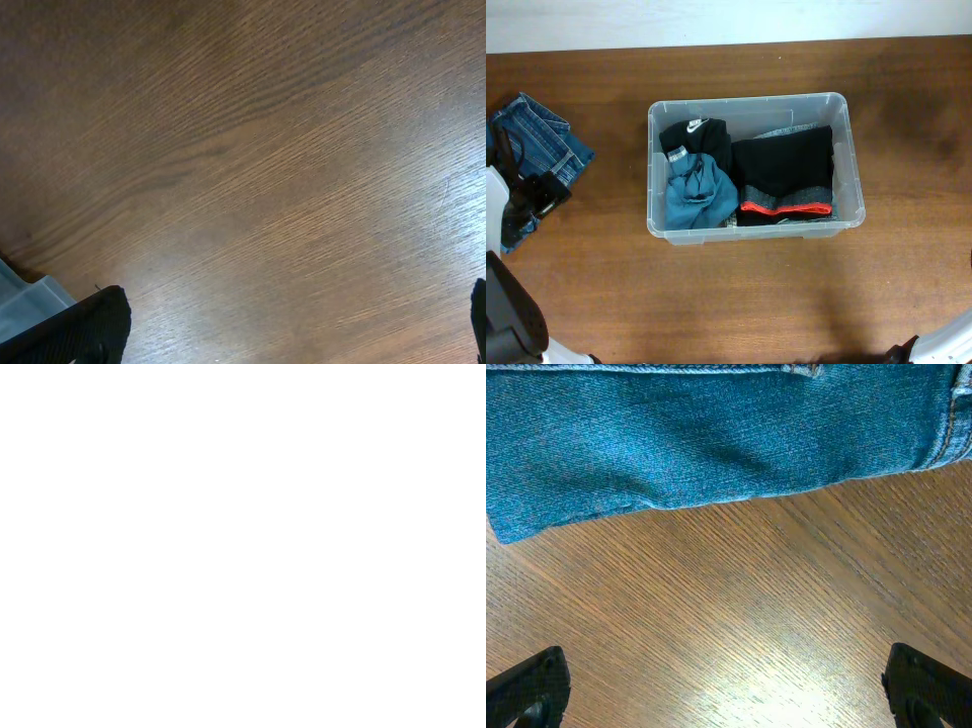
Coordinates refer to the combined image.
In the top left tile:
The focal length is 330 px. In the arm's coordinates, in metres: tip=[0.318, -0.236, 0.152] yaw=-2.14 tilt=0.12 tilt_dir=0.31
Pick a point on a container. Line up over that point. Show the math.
Container: at (4, 306)
Spot straight below the gripper: (308, 155)
Offset right in the picture ≈ -0.281 m
Offset up in the picture ≈ -0.151 m
Picture right, in the arm's axes = (cos(yaw), sin(yaw)) = (cos(-2.14), sin(-2.14)) = (-0.539, -0.842)
Picture up, in the arm's axes = (-sin(yaw), cos(yaw)) = (0.842, -0.539)
Move = offset right · picture right + offset up · picture up = -0.281 · (-0.539, -0.842) + (-0.151) · (0.842, -0.539) = (0.024, 0.318) m
New position = tip + move = (0.318, -0.236) + (0.024, 0.318) = (0.342, 0.082) m
Length of the move = √(0.024² + 0.318²) = 0.319 m
Lined up to begin with (within 0.02 m)? 0.319 ≥ 0.02, so no
